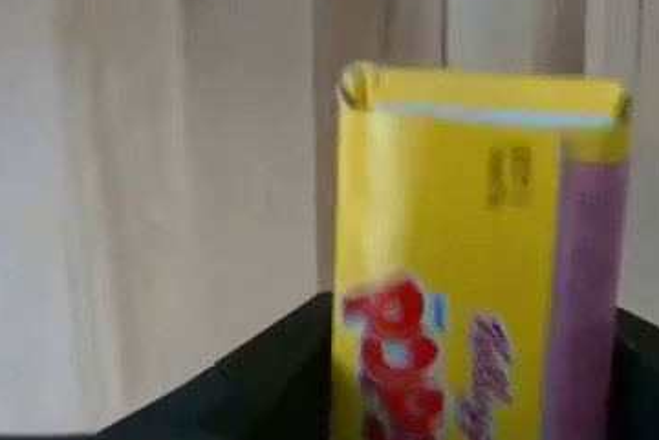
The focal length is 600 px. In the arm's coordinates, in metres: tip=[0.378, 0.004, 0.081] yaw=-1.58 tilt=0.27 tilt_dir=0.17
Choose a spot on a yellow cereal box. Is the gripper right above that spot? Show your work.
Yellow cereal box: at (484, 169)
Where the gripper would land: (463, 321)
Gap right in the image ~ 0.001 m
Gap up in the image ~ 0.028 m
Image right, in the arm's axes = (cos(yaw), sin(yaw)) = (cos(-1.58), sin(-1.58)) = (-0.009, -1.000)
Image up, in the arm's axes = (-sin(yaw), cos(yaw)) = (1.000, -0.009)
Move = gap right * image right + gap up * image up = 0.001 * (-0.009, -1.000) + 0.028 * (1.000, -0.009) = (0.028, -0.001) m
New position = tip + move = (0.378, 0.004) + (0.028, -0.001) = (0.406, 0.003) m
Distance to move = sqrt(0.028**2 + (-0.001)**2) = 0.028 m
Lined up (within 0.02 m)? 0.028 >= 0.02, so no
